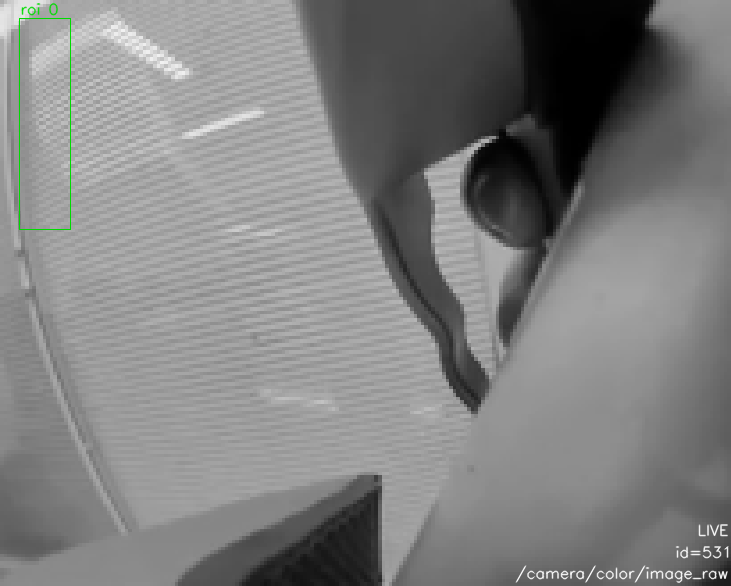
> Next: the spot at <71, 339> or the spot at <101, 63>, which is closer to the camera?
spot at <101, 63>
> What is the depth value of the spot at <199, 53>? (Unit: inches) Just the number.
31.5
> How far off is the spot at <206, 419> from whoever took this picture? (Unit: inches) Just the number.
37.5
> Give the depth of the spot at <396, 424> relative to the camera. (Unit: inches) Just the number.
34.9
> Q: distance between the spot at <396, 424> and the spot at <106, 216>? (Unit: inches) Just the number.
35.7
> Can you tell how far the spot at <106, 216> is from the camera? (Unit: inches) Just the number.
35.3
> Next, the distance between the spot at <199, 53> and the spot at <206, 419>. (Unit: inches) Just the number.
35.8
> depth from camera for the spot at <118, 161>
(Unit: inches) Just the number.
34.2
